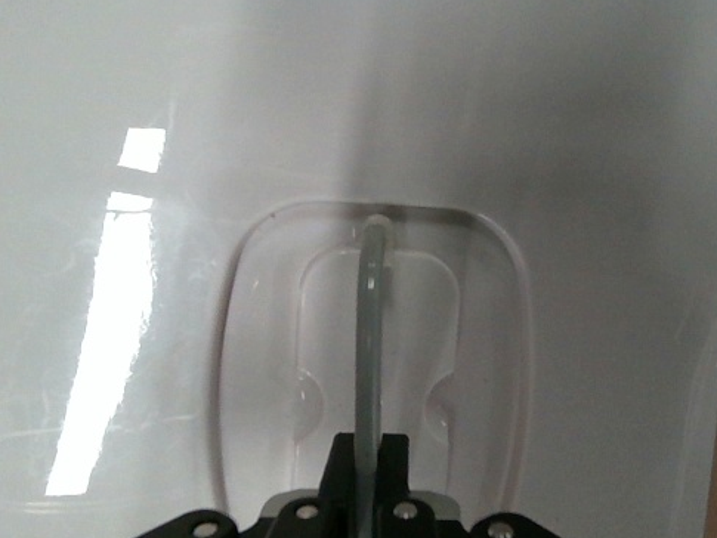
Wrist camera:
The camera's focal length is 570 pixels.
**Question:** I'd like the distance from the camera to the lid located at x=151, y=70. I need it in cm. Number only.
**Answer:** 18.9

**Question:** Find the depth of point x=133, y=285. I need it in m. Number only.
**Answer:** 0.201

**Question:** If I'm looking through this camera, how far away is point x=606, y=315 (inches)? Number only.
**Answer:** 8.3

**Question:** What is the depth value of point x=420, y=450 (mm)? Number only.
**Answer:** 211

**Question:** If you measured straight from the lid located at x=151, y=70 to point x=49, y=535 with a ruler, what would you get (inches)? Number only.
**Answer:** 6.2

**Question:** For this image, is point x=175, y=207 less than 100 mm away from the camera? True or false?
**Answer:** false

